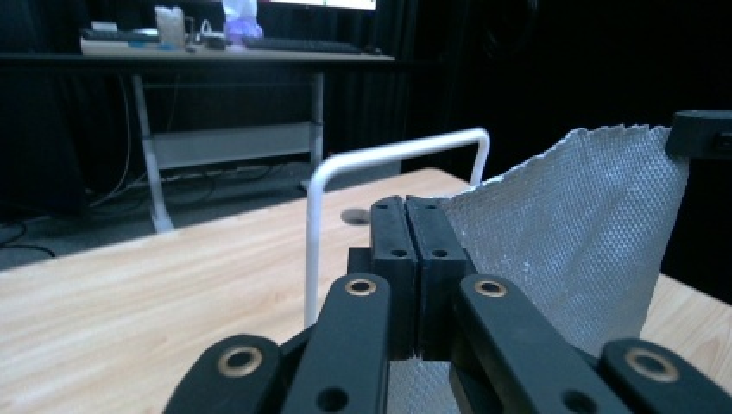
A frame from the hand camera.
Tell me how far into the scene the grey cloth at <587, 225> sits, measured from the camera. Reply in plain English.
0.21 m, roughly.
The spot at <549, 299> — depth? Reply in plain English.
Its depth is about 0.21 m.
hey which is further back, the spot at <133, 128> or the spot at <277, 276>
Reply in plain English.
The spot at <133, 128>, I'd say.
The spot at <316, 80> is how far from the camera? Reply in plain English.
The spot at <316, 80> sits about 1.75 m away.
